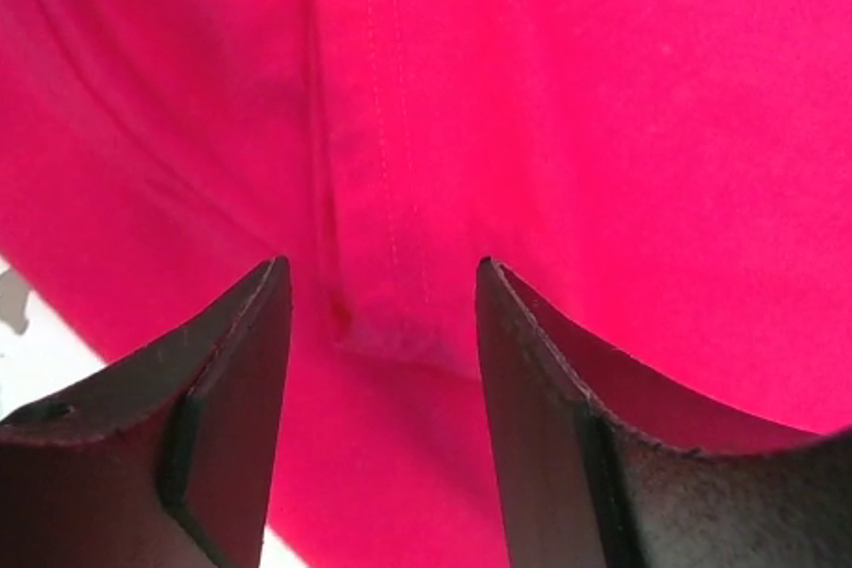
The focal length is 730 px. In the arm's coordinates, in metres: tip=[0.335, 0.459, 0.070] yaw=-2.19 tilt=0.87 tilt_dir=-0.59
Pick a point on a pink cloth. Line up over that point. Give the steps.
Pink cloth: pixel (598, 10)
Spot straight below the gripper: (388, 258)
Error right in the image ≈ 0.055 m
Error up in the image ≈ 0.065 m
Image right, in the arm's axes = (cos(yaw), sin(yaw)) = (cos(-2.19), sin(-2.19)) = (-0.580, -0.814)
Image up, in the arm's axes = (-sin(yaw), cos(yaw)) = (0.814, -0.580)
Move = error right × image right + error up × image up = 0.055 × (-0.580, -0.814) + 0.065 × (0.814, -0.580) = (0.021, -0.082) m
Target = tip + move = (0.335, 0.459) + (0.021, -0.082) = (0.356, 0.377) m
Distance to move = √(0.021² + (-0.082)²) = 0.085 m
Lined up before the move (within 0.02 m)? 0.085 ≥ 0.02, so no
